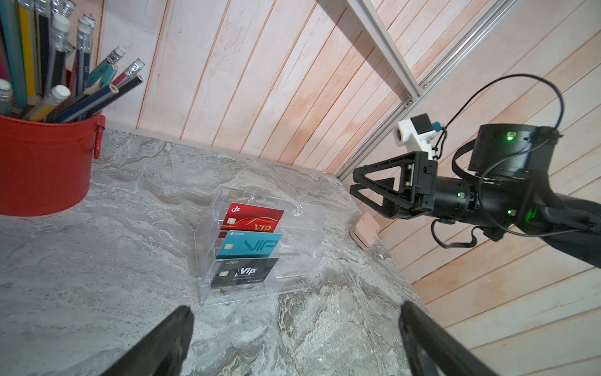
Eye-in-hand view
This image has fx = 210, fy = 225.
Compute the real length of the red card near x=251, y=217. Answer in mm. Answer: 80 millimetres
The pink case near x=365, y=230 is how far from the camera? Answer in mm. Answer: 602 millimetres
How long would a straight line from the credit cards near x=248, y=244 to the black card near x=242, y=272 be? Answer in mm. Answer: 35 millimetres
